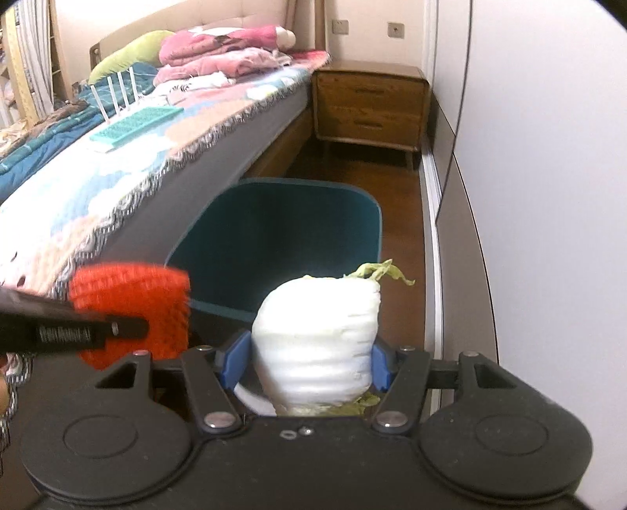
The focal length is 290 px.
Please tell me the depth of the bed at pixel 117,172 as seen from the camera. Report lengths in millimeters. 414
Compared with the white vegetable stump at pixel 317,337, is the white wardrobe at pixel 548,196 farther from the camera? yes
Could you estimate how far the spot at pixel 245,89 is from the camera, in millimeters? 734
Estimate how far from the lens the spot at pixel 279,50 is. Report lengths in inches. 39.6
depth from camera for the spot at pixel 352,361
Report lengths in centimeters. 10.8
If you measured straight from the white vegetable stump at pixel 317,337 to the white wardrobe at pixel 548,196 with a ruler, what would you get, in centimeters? 27.0
